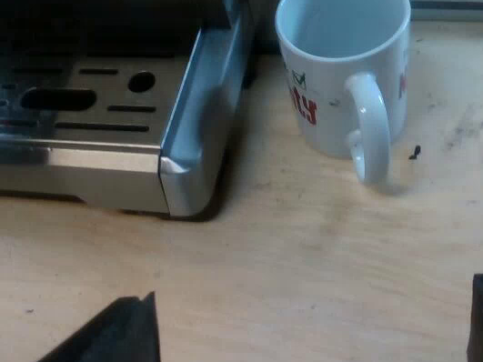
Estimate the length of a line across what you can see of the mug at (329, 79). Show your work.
Real size: about 7.8 cm
Edges: (287, 78), (406, 83)
Apparent size = sqrt((406 - 287)^2 + (83 - 78)^2) = 119 px
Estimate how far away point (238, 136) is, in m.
0.42
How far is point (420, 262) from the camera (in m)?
0.35
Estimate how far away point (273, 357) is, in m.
0.33
